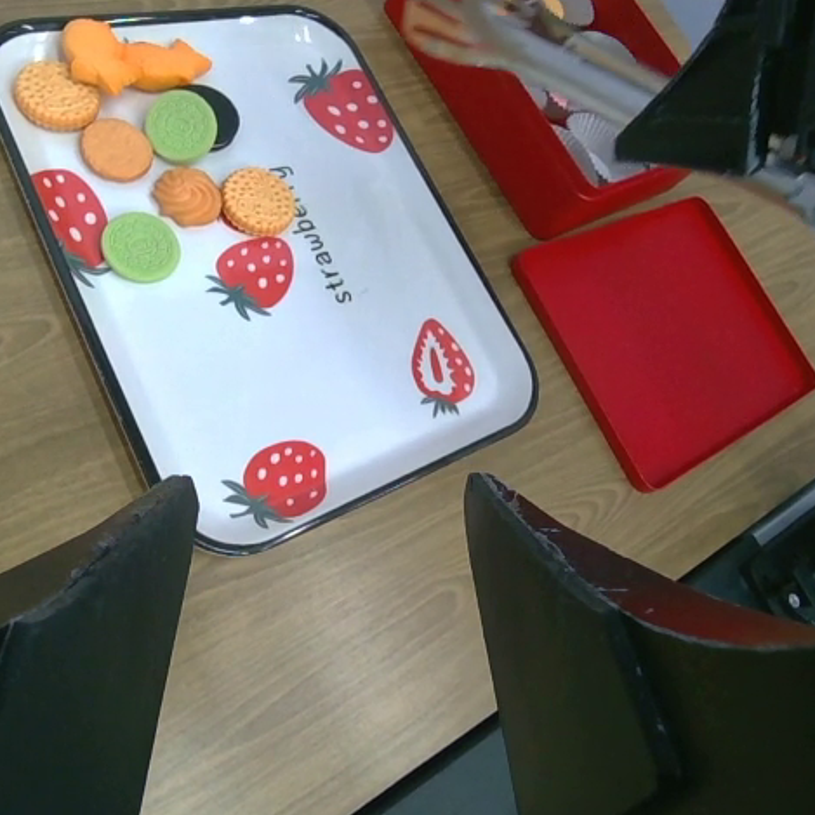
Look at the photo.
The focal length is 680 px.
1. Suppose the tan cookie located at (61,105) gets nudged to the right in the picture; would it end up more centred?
yes
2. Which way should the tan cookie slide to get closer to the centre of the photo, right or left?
right
